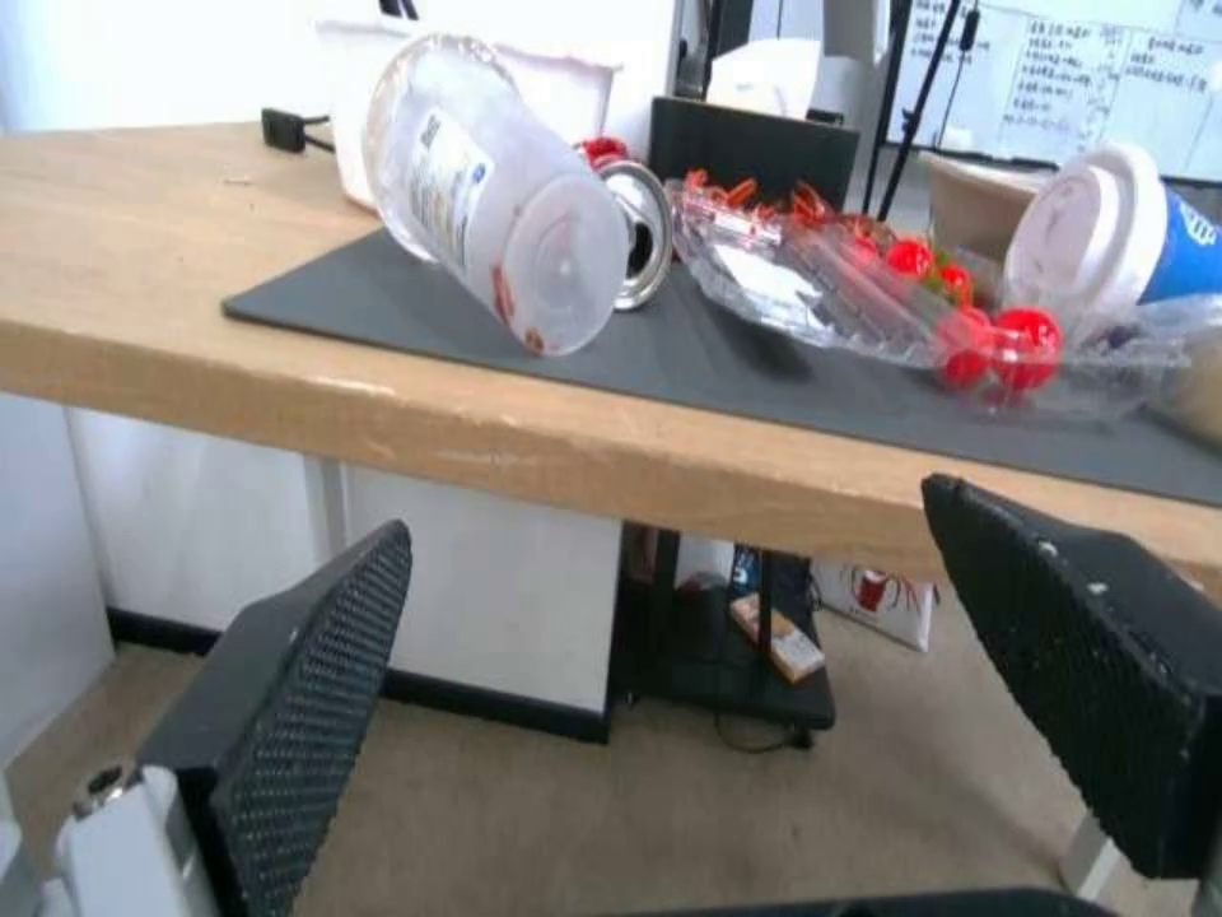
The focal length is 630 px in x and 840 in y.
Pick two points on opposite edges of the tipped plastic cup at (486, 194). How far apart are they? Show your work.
Real size ~ 13.9 cm
Edge pixels: (382, 77), (604, 327)
Size in pixels = sqrt((604 - 382)**2 + (327 - 77)**2) = 334 px
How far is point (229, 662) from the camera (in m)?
0.079
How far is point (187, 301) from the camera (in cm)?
24.6
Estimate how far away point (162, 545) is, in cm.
104.6
